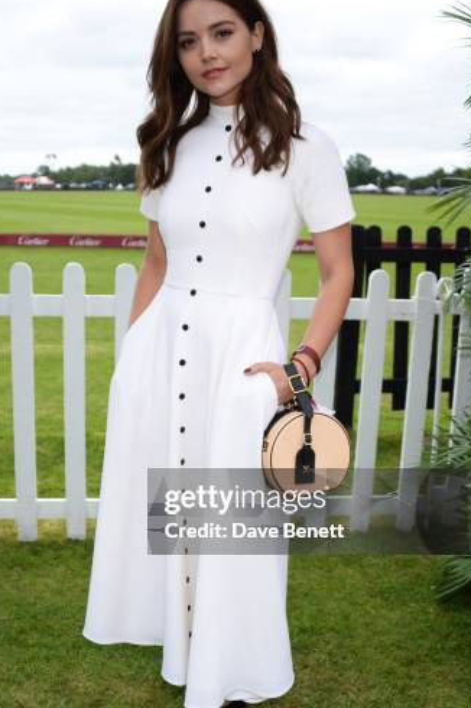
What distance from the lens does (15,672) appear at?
302cm

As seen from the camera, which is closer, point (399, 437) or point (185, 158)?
point (185, 158)

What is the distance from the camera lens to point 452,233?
32941 mm

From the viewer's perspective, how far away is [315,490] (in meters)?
2.26

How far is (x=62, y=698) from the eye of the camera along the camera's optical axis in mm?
2869

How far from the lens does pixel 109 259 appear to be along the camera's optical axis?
2241cm

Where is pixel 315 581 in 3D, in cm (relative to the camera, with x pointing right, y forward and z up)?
(36, 384, -102)

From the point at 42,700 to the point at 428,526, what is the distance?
2227 mm

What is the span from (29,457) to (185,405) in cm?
192

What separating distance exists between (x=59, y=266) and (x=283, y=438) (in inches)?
766

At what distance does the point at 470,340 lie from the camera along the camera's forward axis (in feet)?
12.9

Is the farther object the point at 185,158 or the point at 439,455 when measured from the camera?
the point at 439,455

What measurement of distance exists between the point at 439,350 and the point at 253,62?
9.20ft

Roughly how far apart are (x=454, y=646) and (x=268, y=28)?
7.74 feet

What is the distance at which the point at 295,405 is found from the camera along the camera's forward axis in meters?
2.30

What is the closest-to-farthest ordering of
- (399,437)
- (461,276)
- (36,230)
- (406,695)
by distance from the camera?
1. (406,695)
2. (461,276)
3. (399,437)
4. (36,230)

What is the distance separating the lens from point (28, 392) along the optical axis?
159 inches

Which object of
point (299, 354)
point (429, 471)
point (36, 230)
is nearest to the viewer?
point (299, 354)

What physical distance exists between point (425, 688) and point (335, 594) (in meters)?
0.74

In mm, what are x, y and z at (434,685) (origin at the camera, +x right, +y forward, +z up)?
(705, 3052, -1177)

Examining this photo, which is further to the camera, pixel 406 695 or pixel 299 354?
pixel 406 695

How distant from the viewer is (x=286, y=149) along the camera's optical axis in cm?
233

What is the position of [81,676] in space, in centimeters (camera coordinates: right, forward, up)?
(-54, 301, -114)
